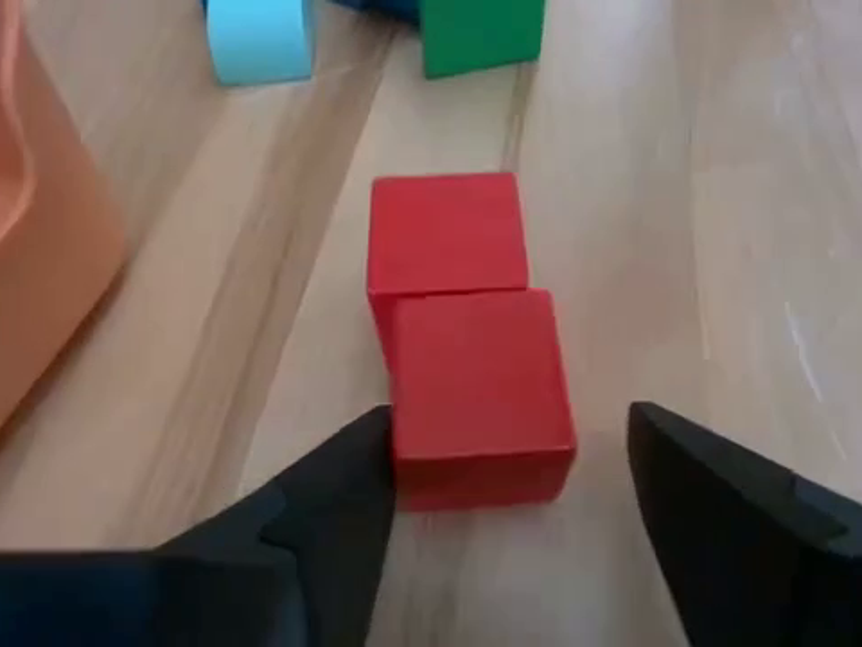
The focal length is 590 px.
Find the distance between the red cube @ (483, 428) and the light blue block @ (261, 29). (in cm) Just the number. 15.0
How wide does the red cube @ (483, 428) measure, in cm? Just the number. 2.8
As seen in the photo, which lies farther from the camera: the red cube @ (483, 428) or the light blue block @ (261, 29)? light blue block
